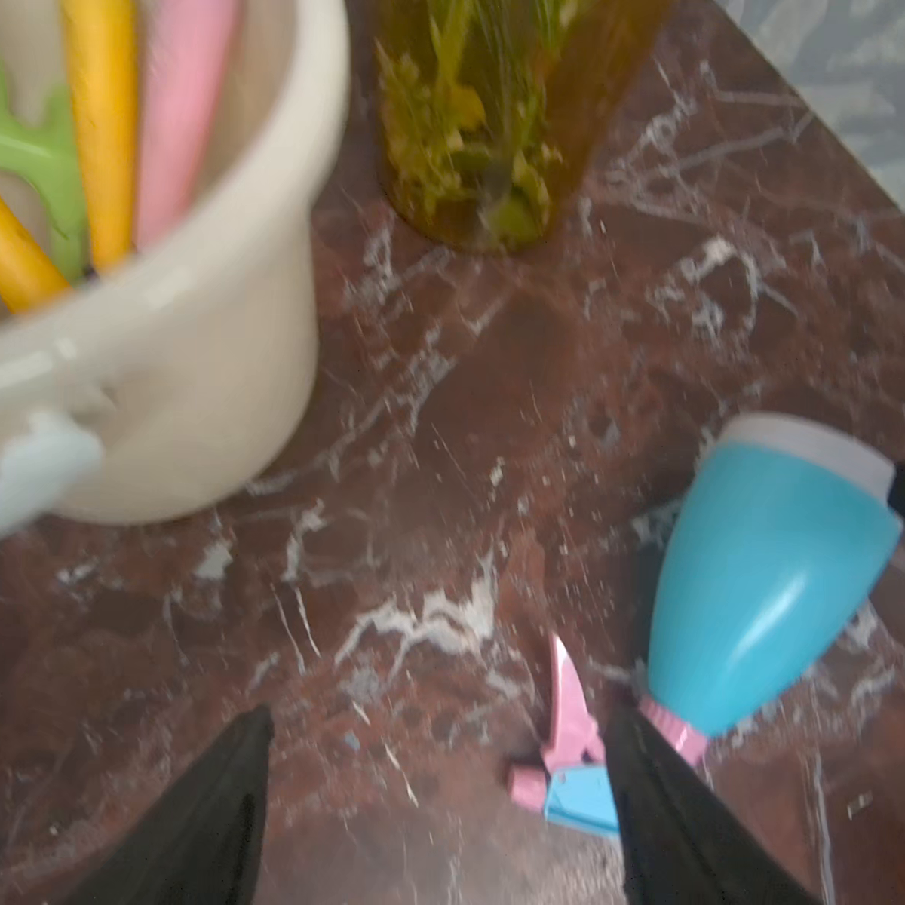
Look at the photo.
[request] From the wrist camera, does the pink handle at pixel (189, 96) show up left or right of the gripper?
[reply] From the hand's current position, the pink handle at pixel (189, 96) is to the left.
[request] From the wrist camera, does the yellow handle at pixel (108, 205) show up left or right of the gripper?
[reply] From the hand's current position, the yellow handle at pixel (108, 205) is to the left.
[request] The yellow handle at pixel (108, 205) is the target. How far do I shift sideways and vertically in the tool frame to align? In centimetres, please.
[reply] The alignment correction needed for the yellow handle at pixel (108, 205) in the gripper frame is 13.7 centimetres to the left and 7.7 centimetres up.
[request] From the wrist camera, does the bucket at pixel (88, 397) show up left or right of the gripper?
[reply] From the hand's current position, the bucket at pixel (88, 397) is to the left.
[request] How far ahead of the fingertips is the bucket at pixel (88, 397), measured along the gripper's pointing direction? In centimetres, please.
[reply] Along where the gripper points, the separation between its tips and the bucket at pixel (88, 397) is 3.4 centimetres.
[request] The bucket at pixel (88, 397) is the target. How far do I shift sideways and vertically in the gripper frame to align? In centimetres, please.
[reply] The alignment correction needed for the bucket at pixel (88, 397) in the tool frame is 7.0 centimetres to the left and 5.0 centimetres up.
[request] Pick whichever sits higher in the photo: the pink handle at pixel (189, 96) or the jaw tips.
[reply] The pink handle at pixel (189, 96) is higher in the photo.
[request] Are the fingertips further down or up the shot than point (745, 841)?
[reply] In the shot, the fingertips appear further up.
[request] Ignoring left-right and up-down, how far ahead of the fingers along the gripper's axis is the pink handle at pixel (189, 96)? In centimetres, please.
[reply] The axial distance from the jaws to the pink handle at pixel (189, 96) is 15.7 centimetres.
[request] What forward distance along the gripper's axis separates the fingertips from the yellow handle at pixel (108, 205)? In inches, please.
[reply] The along-axis distance from the fingertips to the yellow handle at pixel (108, 205) works out to 6.8 inches.
